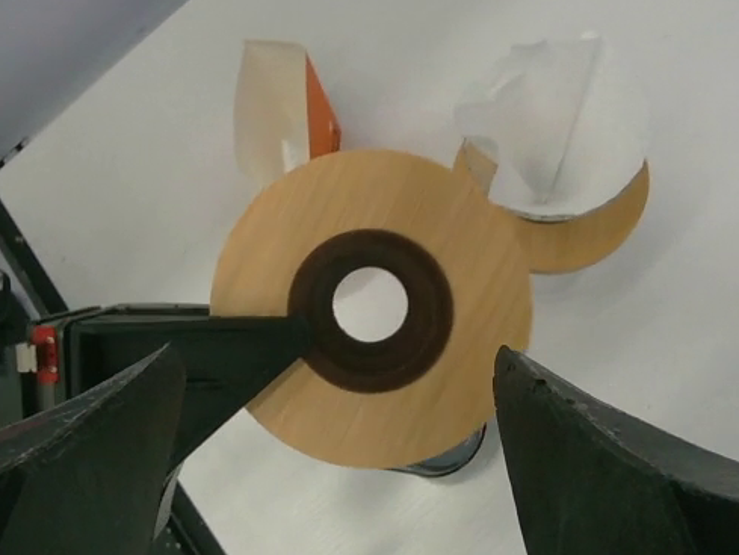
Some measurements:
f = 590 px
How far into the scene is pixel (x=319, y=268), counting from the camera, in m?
About 0.22 m.
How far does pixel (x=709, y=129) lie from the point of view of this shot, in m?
0.51 m.
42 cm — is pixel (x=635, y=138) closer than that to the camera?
yes
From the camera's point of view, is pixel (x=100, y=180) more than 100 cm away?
no
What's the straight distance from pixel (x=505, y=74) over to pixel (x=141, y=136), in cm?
Roughly 45 cm.
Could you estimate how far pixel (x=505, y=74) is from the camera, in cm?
Its depth is about 33 cm.
